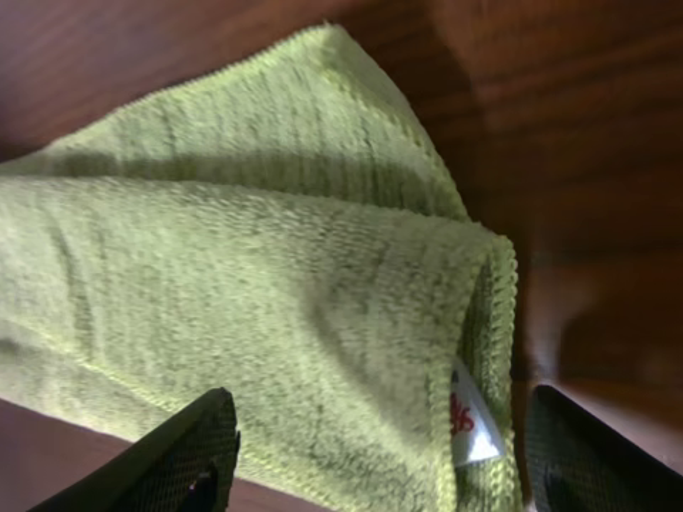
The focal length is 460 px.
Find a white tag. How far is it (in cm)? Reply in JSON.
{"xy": [478, 445], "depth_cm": 10.2}
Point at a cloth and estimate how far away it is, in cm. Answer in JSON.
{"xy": [231, 243], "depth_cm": 12.2}
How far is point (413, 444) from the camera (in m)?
0.103
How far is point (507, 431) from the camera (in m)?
0.103
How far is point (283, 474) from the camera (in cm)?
13.1
